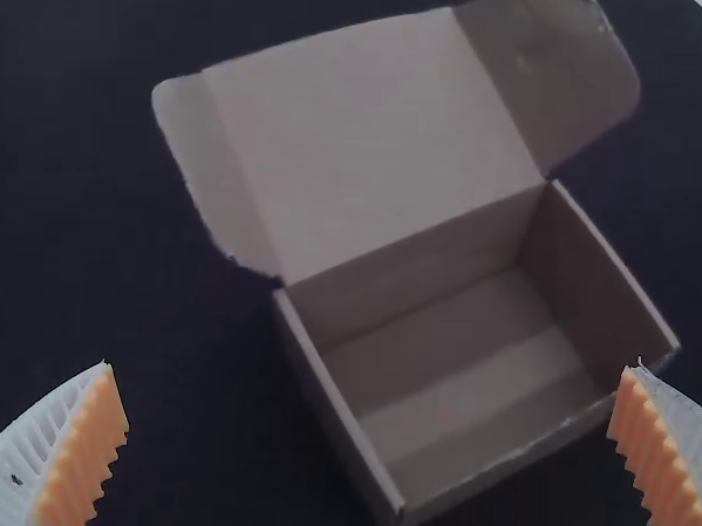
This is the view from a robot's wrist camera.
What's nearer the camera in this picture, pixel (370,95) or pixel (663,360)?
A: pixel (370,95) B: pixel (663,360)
B
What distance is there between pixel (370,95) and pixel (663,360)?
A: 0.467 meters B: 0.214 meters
B
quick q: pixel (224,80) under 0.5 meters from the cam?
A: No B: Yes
B
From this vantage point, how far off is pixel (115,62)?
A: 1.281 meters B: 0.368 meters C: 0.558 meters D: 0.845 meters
C
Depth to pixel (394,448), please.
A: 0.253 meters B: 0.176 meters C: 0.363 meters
C
